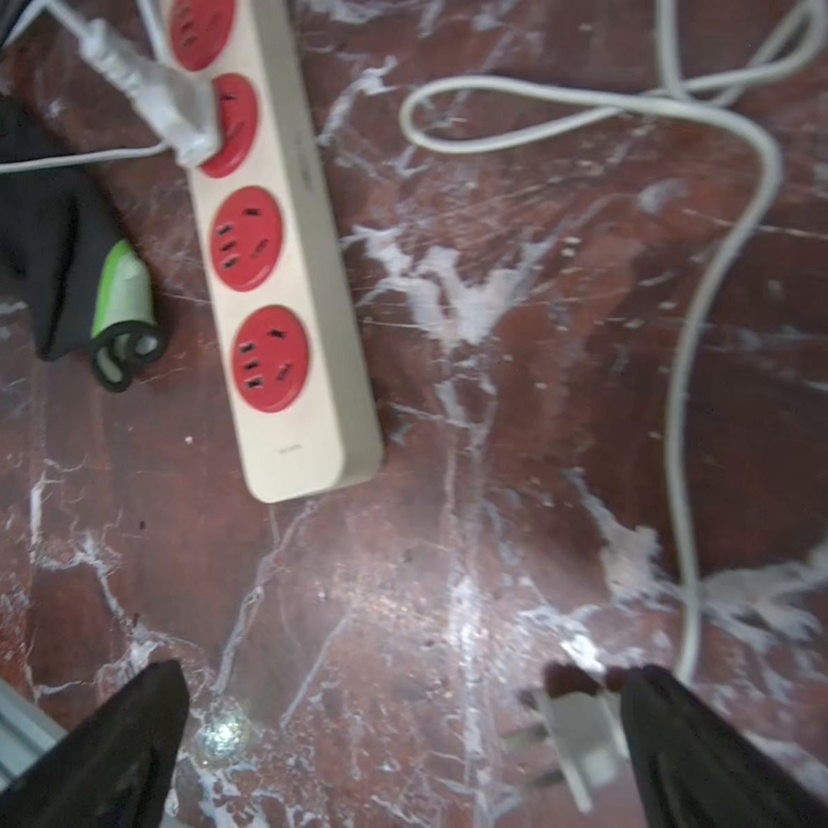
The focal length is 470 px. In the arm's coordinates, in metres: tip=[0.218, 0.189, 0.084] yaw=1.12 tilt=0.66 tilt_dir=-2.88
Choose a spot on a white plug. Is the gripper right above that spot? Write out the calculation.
White plug: pixel (582, 720)
Where the gripper would land: (501, 574)
Gap right in the image ≈ 0.028 m
Gap up in the image ≈ -0.033 m
Image right, in the arm's axes = (cos(yaw), sin(yaw)) = (cos(1.12), sin(1.12)) = (0.436, 0.900)
Image up, in the arm's axes = (-sin(yaw), cos(yaw)) = (-0.900, 0.436)
Move = gap right × image right + gap up × image up = 0.028 × (0.436, 0.900) + (-0.033) × (-0.900, 0.436) = (0.042, 0.011) m
Target = tip + move = (0.218, 0.189) + (0.042, 0.011) = (0.260, 0.200) m
Distance to move = √(0.042² + 0.011²) = 0.043 m
Lined up (within 0.02 m)? 0.043 ≥ 0.02, so no
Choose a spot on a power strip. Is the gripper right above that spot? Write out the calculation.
Power strip: pixel (283, 312)
Where the gripper would land: (501, 574)
Gap right in the image ≈ -0.071 m
Gap up in the image ≈ 0.087 m
Image right, in the arm's axes = (cos(yaw), sin(yaw)) = (cos(1.12), sin(1.12)) = (0.436, 0.900)
Image up, in the arm's axes = (-sin(yaw), cos(yaw)) = (-0.900, 0.436)
Move = gap right × image right + gap up × image up = -0.071 × (0.436, 0.900) + 0.087 × (-0.900, 0.436) = (-0.109, -0.026) m
Target = tip + move = (0.218, 0.189) + (-0.109, -0.026) = (0.109, 0.163) m
Distance to move = √((-0.109)² + (-0.026)²) = 0.112 m
Lined up (within 0.02 m)? 0.112 ≥ 0.02, so no
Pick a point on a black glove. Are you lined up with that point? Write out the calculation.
Black glove: pixel (44, 245)
Where the gripper would land: (501, 574)
Gap right in the image ≈ -0.245 m
Gap up in the image ≈ 0.139 m
Image right, in the arm's axes = (cos(yaw), sin(yaw)) = (cos(1.12), sin(1.12)) = (0.436, 0.900)
Image up, in the arm's axes = (-sin(yaw), cos(yaw)) = (-0.900, 0.436)
Move = gap right × image right + gap up × image up = -0.245 × (0.436, 0.900) + 0.139 × (-0.900, 0.436) = (-0.232, -0.160) m
Target = tip + move = (0.218, 0.189) + (-0.232, -0.160) = (-0.014, 0.029) m
Distance to move = √((-0.232)² + (-0.160)²) = 0.282 m
Lined up (within 0.02 m)? 0.282 ≥ 0.02, so no
